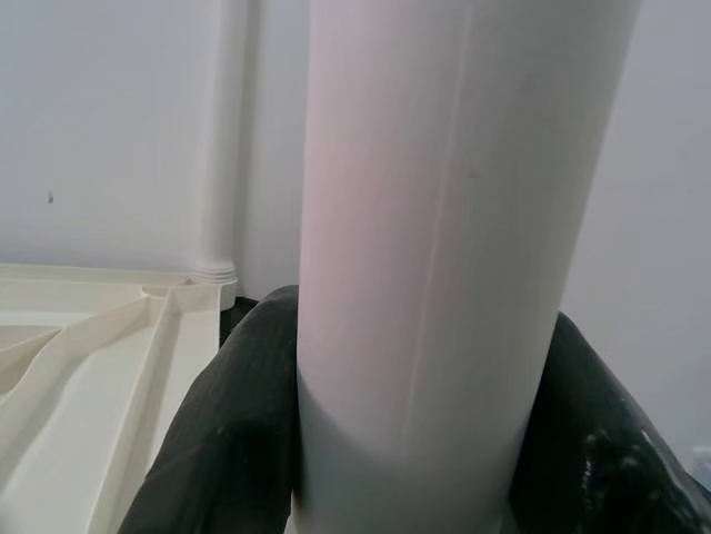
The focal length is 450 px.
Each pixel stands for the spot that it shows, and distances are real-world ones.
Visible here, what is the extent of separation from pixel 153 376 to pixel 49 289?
9.26 inches

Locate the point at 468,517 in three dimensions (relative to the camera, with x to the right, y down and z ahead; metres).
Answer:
(0.017, 0.037, 0.063)

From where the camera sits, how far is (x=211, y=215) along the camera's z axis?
549 millimetres

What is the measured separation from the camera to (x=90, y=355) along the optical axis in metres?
0.37

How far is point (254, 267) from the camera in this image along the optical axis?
0.58m

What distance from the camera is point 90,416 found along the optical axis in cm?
28.3

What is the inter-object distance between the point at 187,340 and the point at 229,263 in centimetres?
17.5

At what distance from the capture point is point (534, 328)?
57 mm

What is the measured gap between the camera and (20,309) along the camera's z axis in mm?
460

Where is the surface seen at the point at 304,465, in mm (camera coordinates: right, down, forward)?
(-7, 31, 64)

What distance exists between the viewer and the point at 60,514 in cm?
20.1

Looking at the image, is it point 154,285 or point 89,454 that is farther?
point 154,285

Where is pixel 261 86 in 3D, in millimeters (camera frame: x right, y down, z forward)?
(-112, -211, 552)

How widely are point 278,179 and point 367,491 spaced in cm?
53.9

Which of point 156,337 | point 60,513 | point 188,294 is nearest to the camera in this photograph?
point 60,513

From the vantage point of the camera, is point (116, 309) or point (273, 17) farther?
point (273, 17)

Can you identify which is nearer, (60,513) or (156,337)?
(60,513)

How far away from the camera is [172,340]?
0.40 meters

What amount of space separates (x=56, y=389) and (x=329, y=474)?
0.33 m

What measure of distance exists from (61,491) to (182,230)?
388mm

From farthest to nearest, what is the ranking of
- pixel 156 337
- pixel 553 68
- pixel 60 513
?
pixel 156 337
pixel 60 513
pixel 553 68

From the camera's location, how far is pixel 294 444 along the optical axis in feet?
0.21
